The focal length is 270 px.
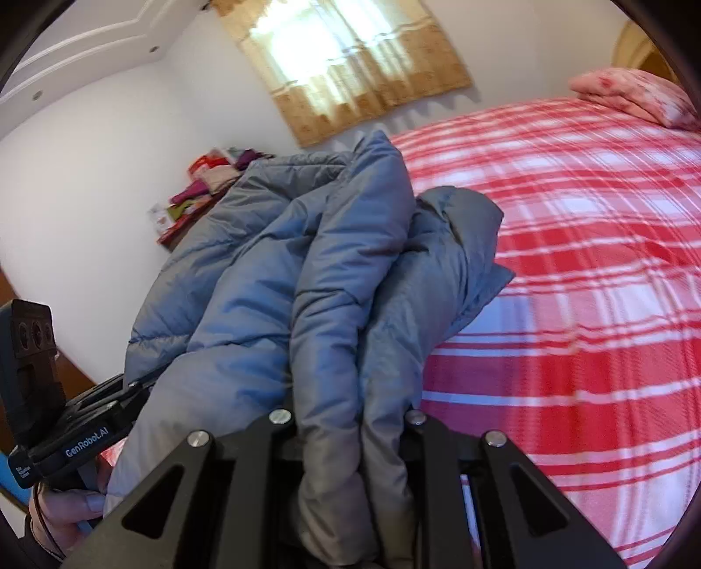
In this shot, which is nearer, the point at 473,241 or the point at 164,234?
the point at 473,241

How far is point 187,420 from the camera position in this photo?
0.266 feet

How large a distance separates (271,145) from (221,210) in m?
2.40

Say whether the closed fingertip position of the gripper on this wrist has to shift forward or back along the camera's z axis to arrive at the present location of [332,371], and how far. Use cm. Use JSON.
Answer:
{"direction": "back", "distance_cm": 4.7}

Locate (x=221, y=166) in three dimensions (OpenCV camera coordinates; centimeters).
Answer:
(-99.3, -111.0, 189.0)

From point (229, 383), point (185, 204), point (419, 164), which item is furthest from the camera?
point (185, 204)

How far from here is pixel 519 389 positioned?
152 millimetres

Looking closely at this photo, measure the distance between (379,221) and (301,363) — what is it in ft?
0.20

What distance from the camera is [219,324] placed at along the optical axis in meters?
0.11

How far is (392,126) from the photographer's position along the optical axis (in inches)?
68.02

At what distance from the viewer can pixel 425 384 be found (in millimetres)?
197

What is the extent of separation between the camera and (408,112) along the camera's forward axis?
5.279 feet

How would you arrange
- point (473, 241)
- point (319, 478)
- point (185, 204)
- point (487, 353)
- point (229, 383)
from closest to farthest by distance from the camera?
point (319, 478)
point (229, 383)
point (473, 241)
point (487, 353)
point (185, 204)

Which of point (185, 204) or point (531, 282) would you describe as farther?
point (185, 204)

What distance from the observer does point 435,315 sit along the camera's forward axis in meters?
0.10

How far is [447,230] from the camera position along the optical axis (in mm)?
123

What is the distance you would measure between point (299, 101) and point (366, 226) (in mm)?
2259

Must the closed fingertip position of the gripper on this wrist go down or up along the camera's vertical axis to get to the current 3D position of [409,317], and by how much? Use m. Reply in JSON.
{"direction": "up", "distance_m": 0.029}

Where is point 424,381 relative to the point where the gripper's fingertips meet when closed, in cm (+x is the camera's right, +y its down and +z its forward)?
(6.5, 2.9, 6.9)

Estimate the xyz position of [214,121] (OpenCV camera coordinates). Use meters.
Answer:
(-1.262, -1.761, 2.026)

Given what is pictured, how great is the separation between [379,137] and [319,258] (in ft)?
0.26

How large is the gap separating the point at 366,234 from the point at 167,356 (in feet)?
0.49

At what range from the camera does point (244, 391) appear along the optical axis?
9.0 centimetres

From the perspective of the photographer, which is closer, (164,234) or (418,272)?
(418,272)

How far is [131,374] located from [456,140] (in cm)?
85.7

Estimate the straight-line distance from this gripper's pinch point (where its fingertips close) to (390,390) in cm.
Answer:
5.0

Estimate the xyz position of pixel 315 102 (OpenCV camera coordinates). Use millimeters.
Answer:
(-202, -1539, 1685)
